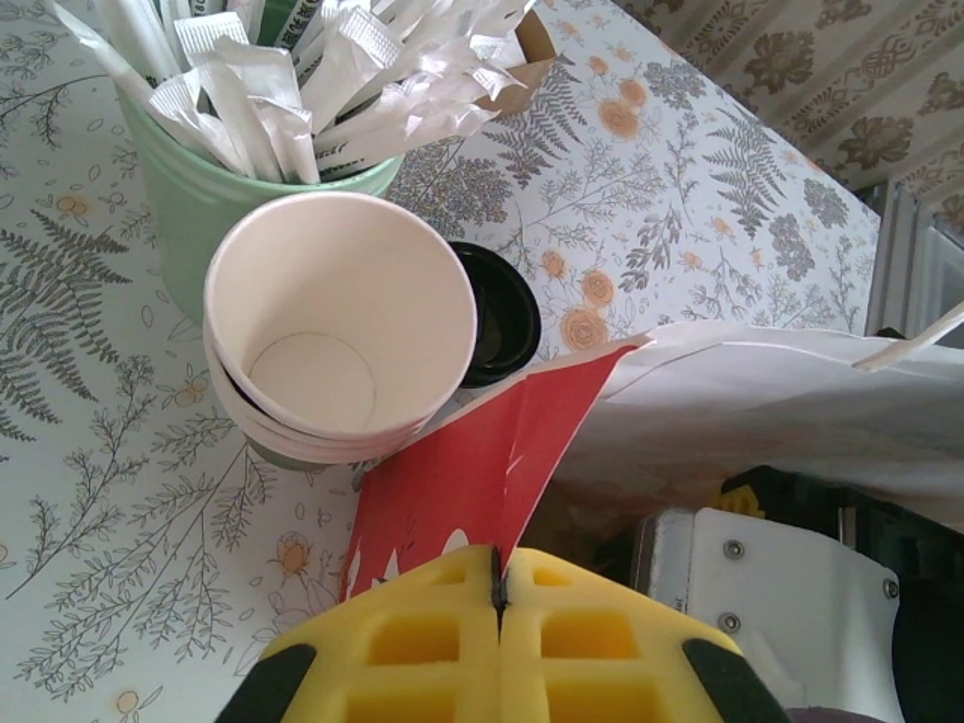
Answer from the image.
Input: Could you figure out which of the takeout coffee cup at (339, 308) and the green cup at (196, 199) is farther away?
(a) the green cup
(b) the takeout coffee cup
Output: (b)
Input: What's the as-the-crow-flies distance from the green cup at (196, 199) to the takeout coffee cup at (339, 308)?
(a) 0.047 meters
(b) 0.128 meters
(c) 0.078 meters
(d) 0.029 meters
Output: (c)
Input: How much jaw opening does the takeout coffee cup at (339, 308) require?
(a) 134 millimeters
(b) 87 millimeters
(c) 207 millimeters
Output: (b)
